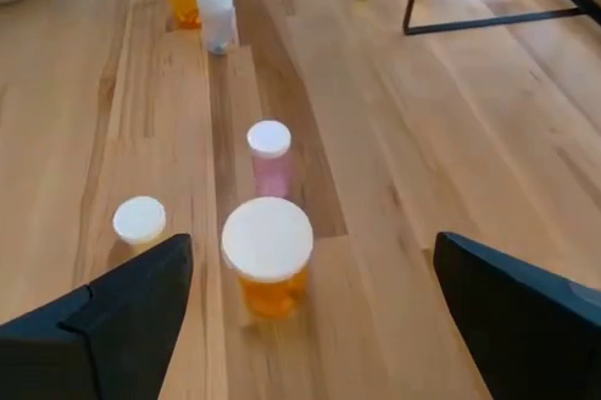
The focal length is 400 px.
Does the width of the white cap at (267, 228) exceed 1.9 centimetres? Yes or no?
yes
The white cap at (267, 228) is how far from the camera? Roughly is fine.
19 centimetres
